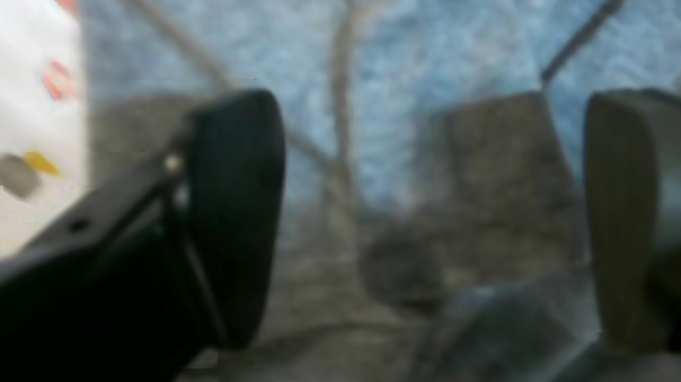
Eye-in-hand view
Operator: Guess how far pixel (460, 90) is from the lens.
Robot: Close to 5.6 inches.
Operator: How far back from the lens is pixel (621, 82)?
Robot: Close to 5.3 inches.
Operator: I'm trying to figure out if pixel (144, 35) or pixel (647, 334) is closer to the camera. Which?
Robot: Pixel (647, 334) is nearer.
